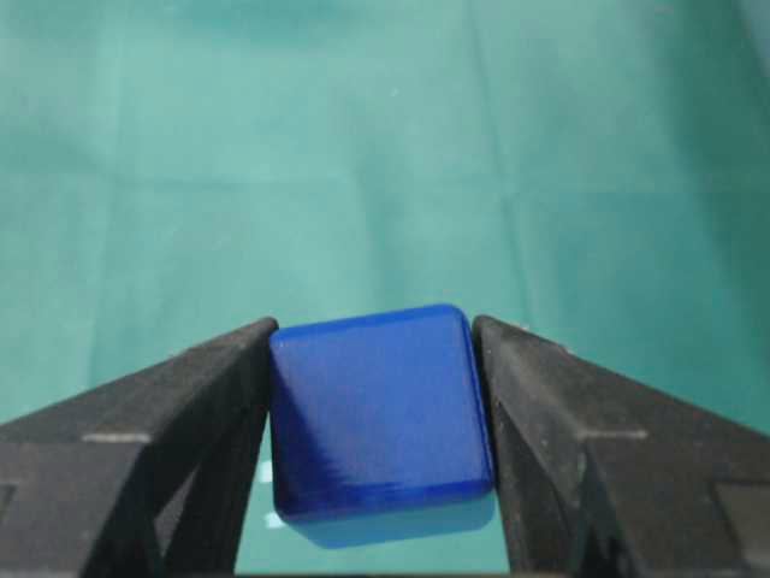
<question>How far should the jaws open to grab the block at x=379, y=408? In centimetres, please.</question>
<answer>3.8cm</answer>
